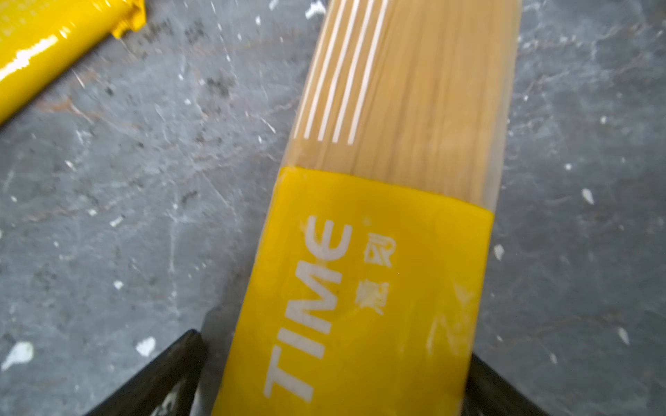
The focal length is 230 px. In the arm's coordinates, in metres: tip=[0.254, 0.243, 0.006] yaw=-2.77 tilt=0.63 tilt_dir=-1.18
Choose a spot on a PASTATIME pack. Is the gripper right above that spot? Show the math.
PASTATIME pack: pixel (378, 252)
Going straight down, the gripper lands at: (316, 340)
Offset right in the image ~ 0.020 m
Offset up in the image ~ 0.033 m
Image right, in the arm's axes = (cos(yaw), sin(yaw)) = (cos(-2.77), sin(-2.77)) = (-0.932, -0.363)
Image up, in the arm's axes = (-sin(yaw), cos(yaw)) = (0.363, -0.932)
Move = offset right * image right + offset up * image up = 0.020 * (-0.932, -0.363) + 0.033 * (0.363, -0.932) = (-0.007, -0.038) m
Target = tip + move = (0.254, 0.243) + (-0.007, -0.038) = (0.247, 0.205) m
Distance to move = sqrt((-0.007)**2 + (-0.038)**2) = 0.039 m
Lined up (within 0.02 m)? 0.039 >= 0.02, so no
